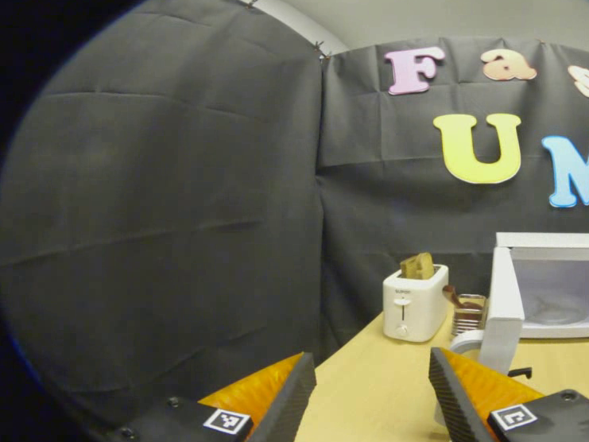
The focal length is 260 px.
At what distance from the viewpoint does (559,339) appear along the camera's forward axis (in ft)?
0.913

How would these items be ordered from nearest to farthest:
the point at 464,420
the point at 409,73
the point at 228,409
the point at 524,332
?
the point at 464,420, the point at 228,409, the point at 524,332, the point at 409,73

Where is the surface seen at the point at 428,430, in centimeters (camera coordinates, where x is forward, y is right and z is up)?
(21.6, 16.9, -36.4)

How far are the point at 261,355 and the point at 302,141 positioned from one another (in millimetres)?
938

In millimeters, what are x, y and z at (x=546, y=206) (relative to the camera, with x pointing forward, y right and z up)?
(573, 880, 91)

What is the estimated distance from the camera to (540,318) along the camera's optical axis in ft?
1.134

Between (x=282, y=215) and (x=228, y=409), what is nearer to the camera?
(x=228, y=409)

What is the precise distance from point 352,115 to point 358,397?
1.170 meters

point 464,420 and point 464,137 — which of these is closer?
point 464,420

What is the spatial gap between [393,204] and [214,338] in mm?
838

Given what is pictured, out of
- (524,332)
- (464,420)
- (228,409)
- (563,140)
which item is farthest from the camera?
(563,140)

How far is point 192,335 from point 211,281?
0.612ft

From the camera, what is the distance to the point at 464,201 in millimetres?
776

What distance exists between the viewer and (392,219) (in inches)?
36.84

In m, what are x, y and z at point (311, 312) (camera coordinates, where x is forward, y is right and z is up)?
(0.967, 0.055, -0.418)

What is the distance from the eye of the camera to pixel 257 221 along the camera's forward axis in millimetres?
839

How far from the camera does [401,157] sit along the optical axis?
92.0 cm

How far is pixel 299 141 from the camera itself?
1000mm

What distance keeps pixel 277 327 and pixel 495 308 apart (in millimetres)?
803

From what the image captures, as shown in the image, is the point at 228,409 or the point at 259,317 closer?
the point at 228,409

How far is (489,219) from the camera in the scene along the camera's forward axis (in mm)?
719

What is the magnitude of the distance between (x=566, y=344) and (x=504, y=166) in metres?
0.740

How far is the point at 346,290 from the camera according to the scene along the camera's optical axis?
3.479 ft
